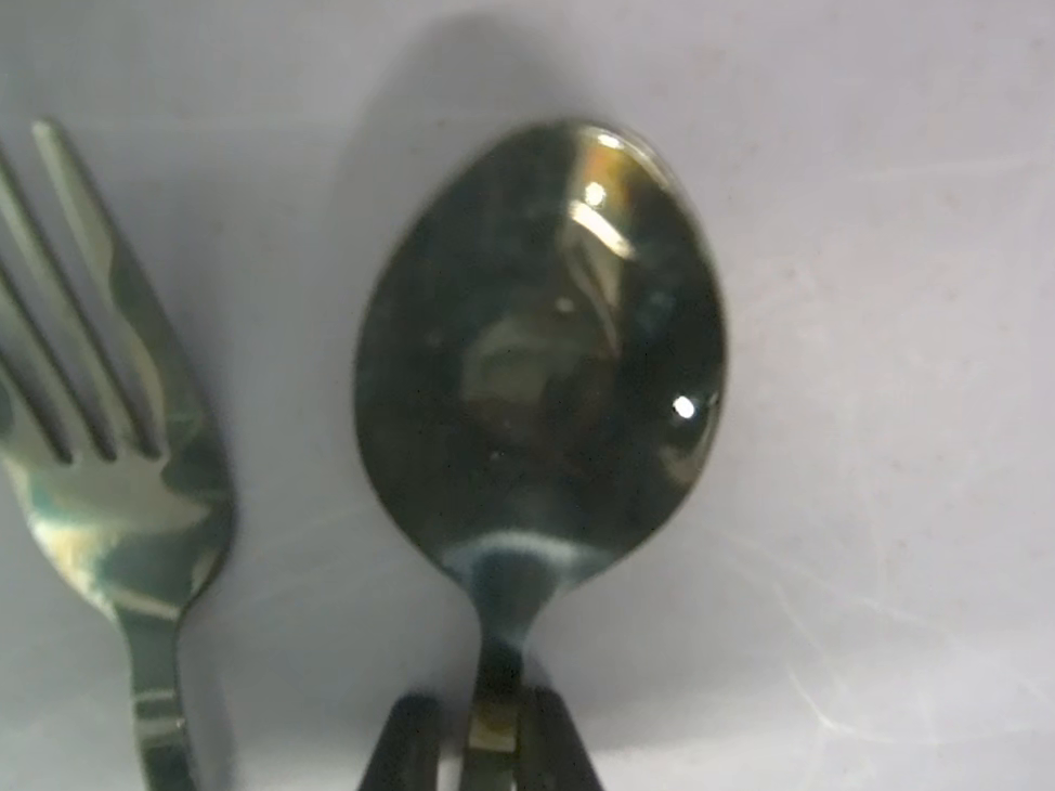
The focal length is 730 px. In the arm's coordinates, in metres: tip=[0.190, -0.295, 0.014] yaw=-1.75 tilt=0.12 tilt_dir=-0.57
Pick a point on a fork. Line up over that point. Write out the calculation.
Fork: pixel (127, 523)
Where the gripper would land: (474, 719)
Offset right in the picture: about -0.039 m
Offset up in the picture: about 0.030 m
Picture right, in the arm's axes = (cos(yaw), sin(yaw)) = (cos(-1.75), sin(-1.75)) = (-0.178, -0.984)
Picture up, in the arm's axes = (-sin(yaw), cos(yaw)) = (0.984, -0.178)
Move = offset right * picture right + offset up * picture up = -0.039 * (-0.178, -0.984) + 0.030 * (0.984, -0.178) = (0.036, 0.033) m
Target = tip + move = (0.190, -0.295) + (0.036, 0.033) = (0.226, -0.262) m
Distance to move = sqrt(0.036^2 + 0.033^2) = 0.049 m
Lined up before the move (within 0.02 m)? 0.049 >= 0.02, so no
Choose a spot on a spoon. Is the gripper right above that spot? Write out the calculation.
Spoon: pixel (538, 349)
Where the gripper would land: (474, 719)
Offset right in the picture: about 0.007 m
Offset up in the picture: about 0.051 m
Picture right, in the arm's axes = (cos(yaw), sin(yaw)) = (cos(-1.75), sin(-1.75)) = (-0.178, -0.984)
Picture up, in the arm's axes = (-sin(yaw), cos(yaw)) = (0.984, -0.178)
Move = offset right * picture right + offset up * picture up = 0.007 * (-0.178, -0.984) + 0.051 * (0.984, -0.178) = (0.049, -0.016) m
Target = tip + move = (0.190, -0.295) + (0.049, -0.016) = (0.239, -0.311) m
Distance to move = sqrt(0.049^2 + (-0.016)^2) = 0.052 m
Lined up (within 0.02 m)? 0.052 >= 0.02, so no
